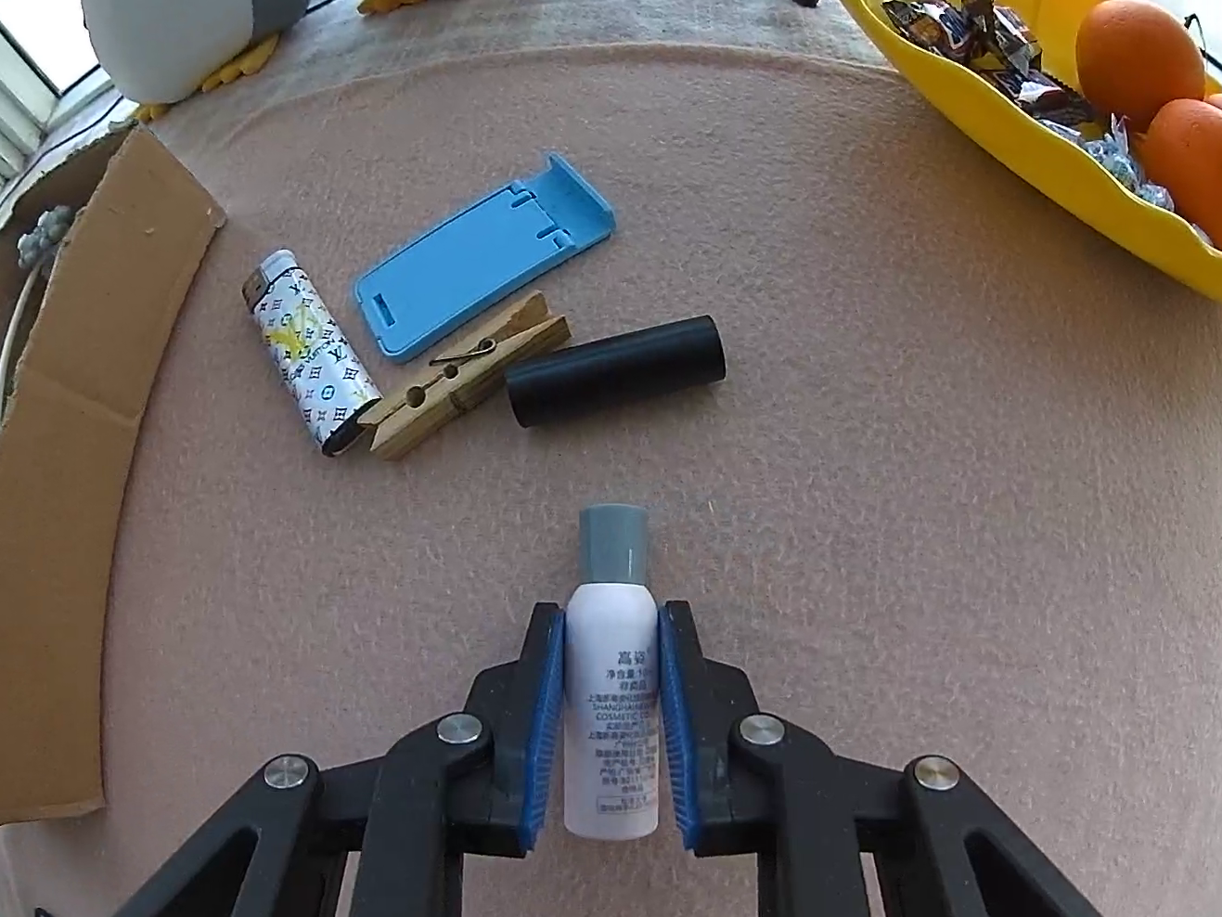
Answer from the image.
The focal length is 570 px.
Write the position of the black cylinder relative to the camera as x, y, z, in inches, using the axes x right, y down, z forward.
(0.4, -1.0, 5.2)
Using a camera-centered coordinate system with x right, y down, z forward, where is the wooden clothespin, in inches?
(-1.4, -1.1, 5.5)
